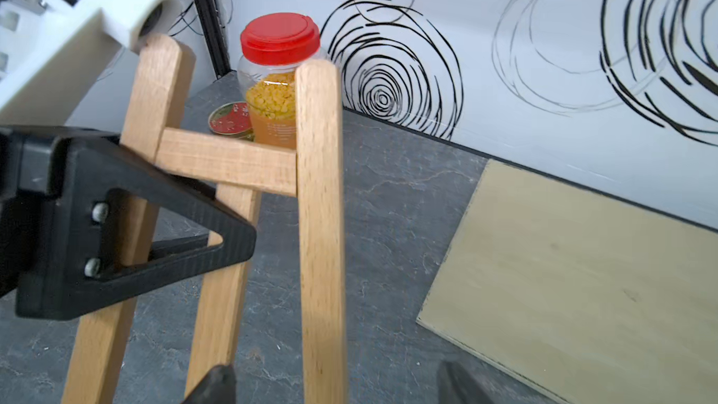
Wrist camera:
Tell the distance of the fingers tips to the jar.
A) 27 cm
B) 17 cm
C) 43 cm
D) 67 cm

C

